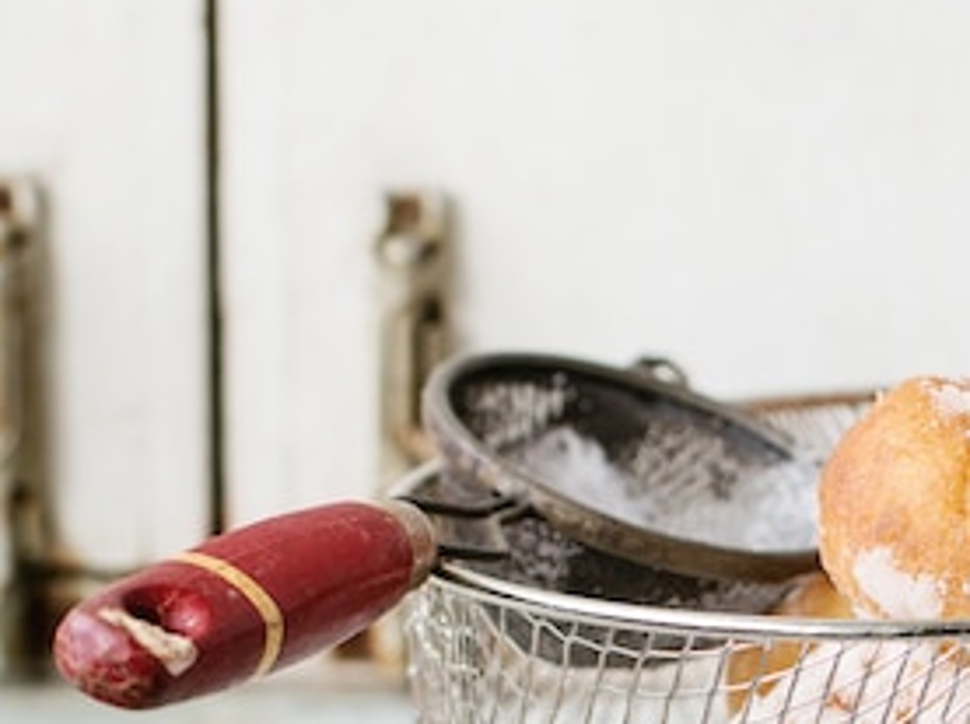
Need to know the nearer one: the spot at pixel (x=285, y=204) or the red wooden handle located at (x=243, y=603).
The red wooden handle located at (x=243, y=603).

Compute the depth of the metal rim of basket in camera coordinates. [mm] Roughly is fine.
708 millimeters.

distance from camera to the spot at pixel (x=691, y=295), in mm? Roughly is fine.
990 millimeters.

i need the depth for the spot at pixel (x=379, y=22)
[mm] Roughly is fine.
977 millimeters.

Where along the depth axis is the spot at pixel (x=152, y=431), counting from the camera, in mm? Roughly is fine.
998 millimeters.

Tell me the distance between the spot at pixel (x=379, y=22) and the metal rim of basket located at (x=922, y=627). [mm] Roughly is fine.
336 millimeters.

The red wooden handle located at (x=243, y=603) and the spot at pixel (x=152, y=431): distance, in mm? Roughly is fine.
313 millimeters.

